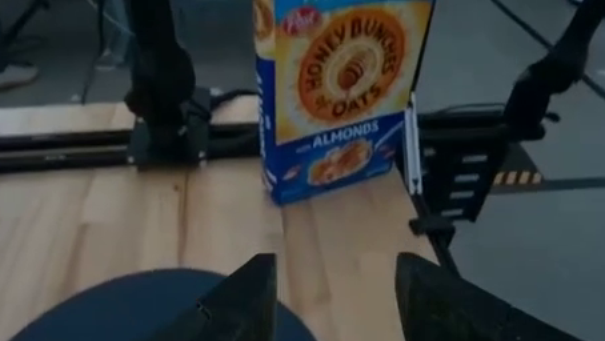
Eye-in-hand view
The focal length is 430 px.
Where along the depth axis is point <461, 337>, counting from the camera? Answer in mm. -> The depth is 71 millimeters.
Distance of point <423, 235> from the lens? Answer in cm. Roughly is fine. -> 59 centimeters.
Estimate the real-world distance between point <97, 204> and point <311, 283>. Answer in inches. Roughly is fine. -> It's about 13 inches.
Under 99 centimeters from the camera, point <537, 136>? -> yes
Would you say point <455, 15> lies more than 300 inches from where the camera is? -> no
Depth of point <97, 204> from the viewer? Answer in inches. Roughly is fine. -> Depth: 24 inches.
